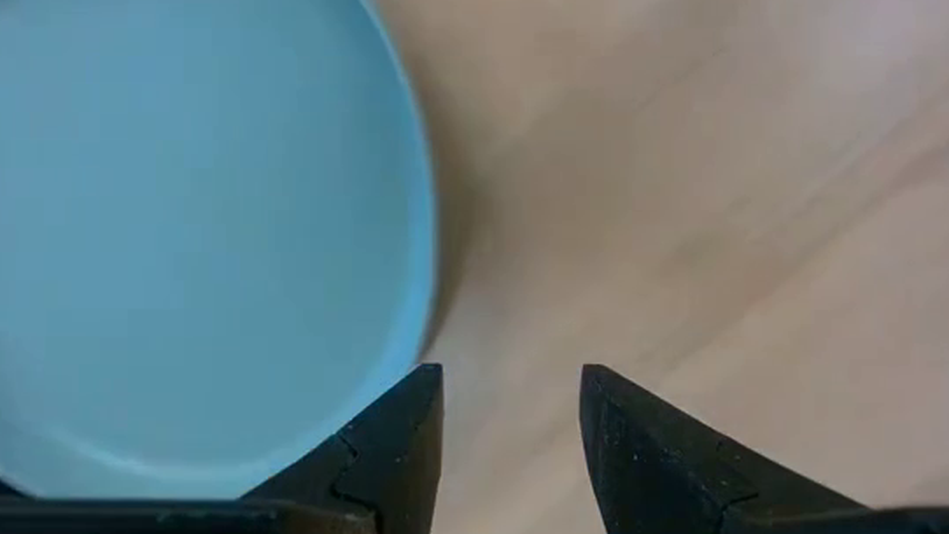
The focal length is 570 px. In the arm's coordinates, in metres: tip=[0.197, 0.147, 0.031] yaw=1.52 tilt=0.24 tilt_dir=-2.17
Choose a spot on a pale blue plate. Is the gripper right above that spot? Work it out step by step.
Pale blue plate: at (170, 216)
Going straight down, the gripper lands at: (540, 324)
Gap right in the image ≈ -0.107 m
Gap up in the image ≈ 0.028 m
Image right, in the arm's axes = (cos(yaw), sin(yaw)) = (cos(1.52), sin(1.52)) = (0.051, 0.999)
Image up, in the arm's axes = (-sin(yaw), cos(yaw)) = (-0.999, 0.051)
Move = gap right × image right + gap up × image up = -0.107 × (0.051, 0.999) + 0.028 × (-0.999, 0.051) = (-0.033, -0.105) m
Goal = tip + move = (0.197, 0.147) + (-0.033, -0.105) = (0.164, 0.042) m
Length of the move = √((-0.033)² + (-0.105)²) = 0.110 m
Lined up (within 0.02 m)? 0.110 ≥ 0.02, so no
